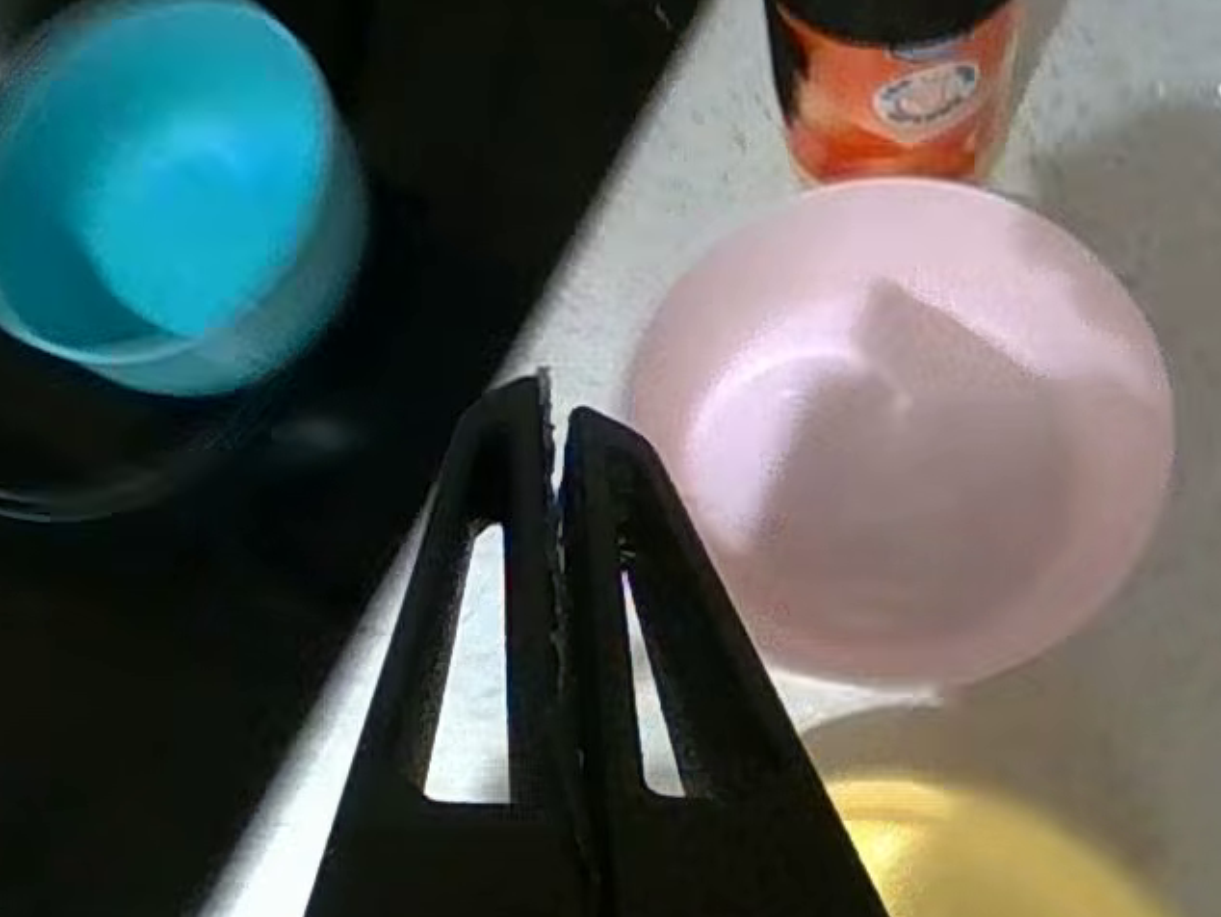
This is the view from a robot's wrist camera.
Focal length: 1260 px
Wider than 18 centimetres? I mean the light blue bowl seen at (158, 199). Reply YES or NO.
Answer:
NO.
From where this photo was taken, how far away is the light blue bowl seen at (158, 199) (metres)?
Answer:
About 0.398 metres.
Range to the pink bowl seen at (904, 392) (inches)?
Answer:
About 12.8 inches.
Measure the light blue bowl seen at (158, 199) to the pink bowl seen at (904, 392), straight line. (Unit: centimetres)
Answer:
About 23.1 centimetres.
